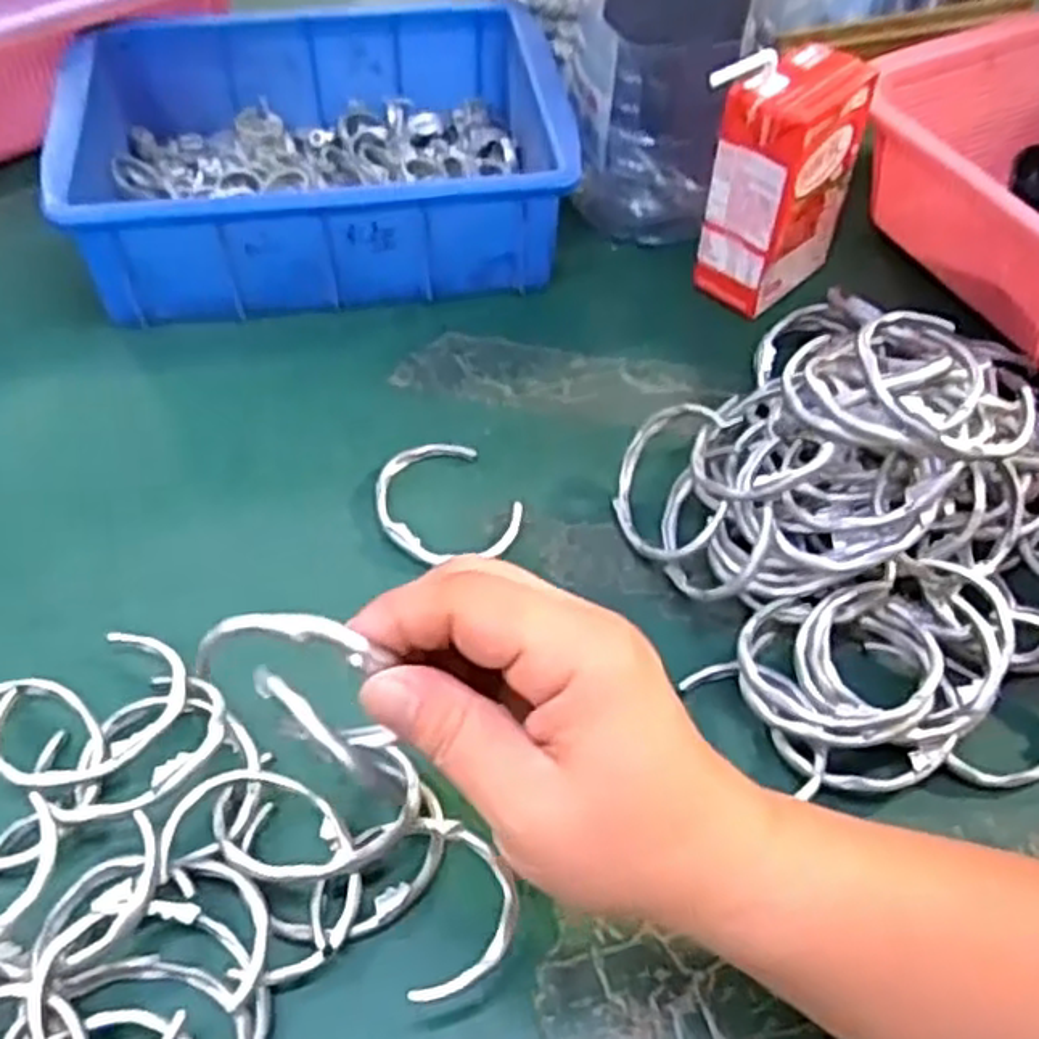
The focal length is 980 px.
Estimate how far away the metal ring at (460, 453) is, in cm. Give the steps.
Endpoints: (374, 505), (523, 506)
Physical size ≈ 6.3 cm
Size in pixels = √((523 − 374)² + (506 − 505)²) = 149 px
Depth = focal length × physical size / size in pixels = 980 × 6.3 / 149 = 41.4 cm
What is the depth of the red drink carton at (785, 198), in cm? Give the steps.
Endpoints: (813, 43), (752, 319)
Physical size ≈ 13.6 cm
Size in pixels = √((813 − 752)² + (319 − 43)²) = 283 px
Depth = focal length × physical size / size in pixels = 980 × 13.6 / 283 = 47.1 cm
